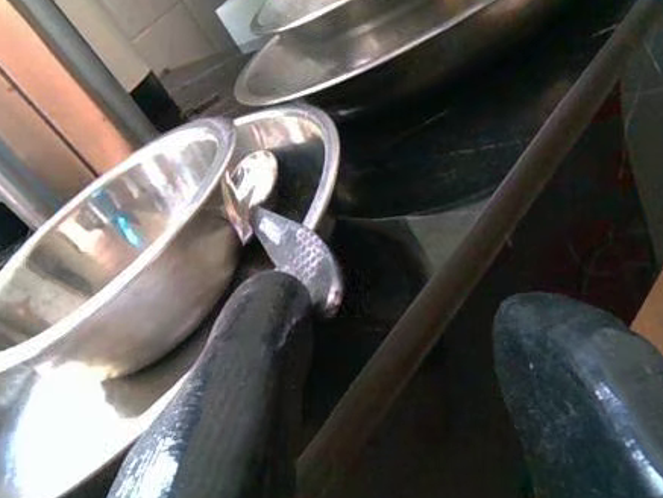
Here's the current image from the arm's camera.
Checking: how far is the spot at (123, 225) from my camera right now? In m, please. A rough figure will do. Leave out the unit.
0.25
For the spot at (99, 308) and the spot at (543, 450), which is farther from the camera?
spot at (99, 308)
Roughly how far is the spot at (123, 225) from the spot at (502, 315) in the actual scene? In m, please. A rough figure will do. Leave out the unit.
0.19
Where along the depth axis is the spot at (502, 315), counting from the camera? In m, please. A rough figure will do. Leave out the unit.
0.09
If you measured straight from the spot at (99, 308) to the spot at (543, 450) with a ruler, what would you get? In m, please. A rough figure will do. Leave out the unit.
0.13
